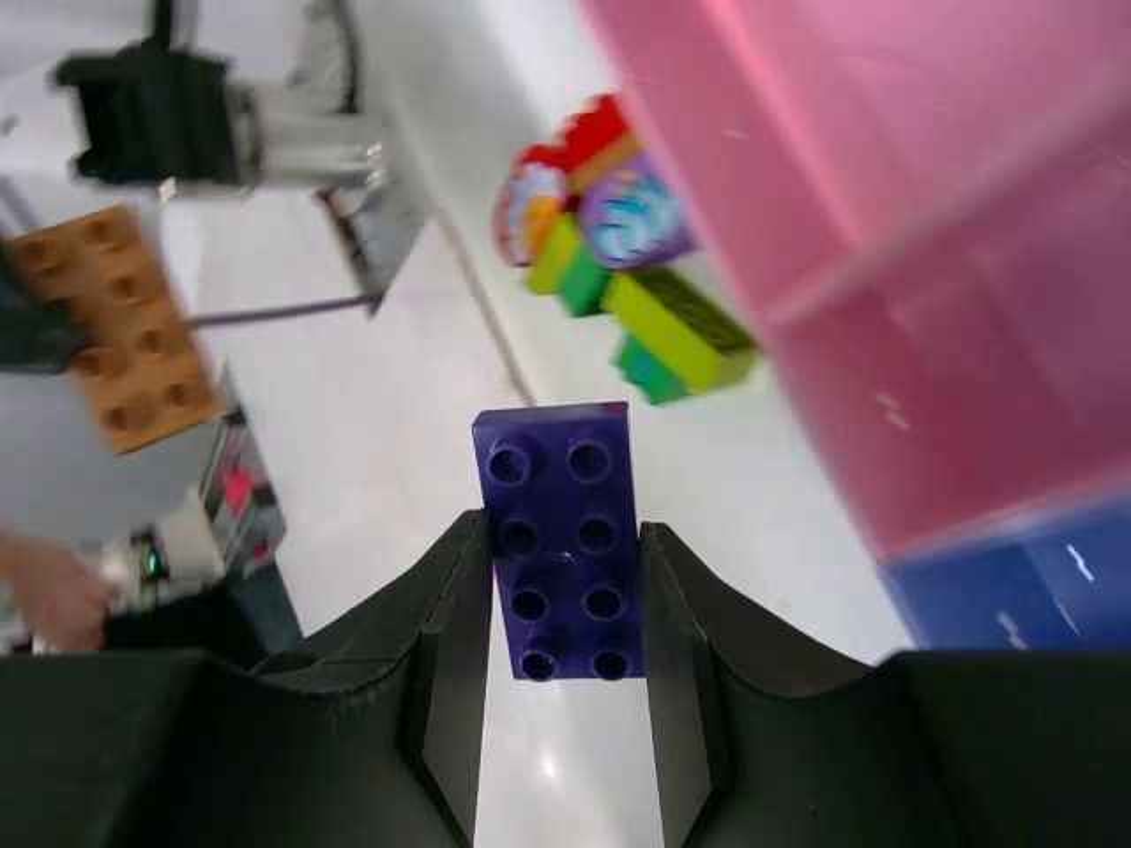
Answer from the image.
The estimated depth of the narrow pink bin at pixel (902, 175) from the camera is 9.0 inches.
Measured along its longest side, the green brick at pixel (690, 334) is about 2.6 inches.
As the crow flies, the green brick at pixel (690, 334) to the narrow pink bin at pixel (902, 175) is 3.6 inches.
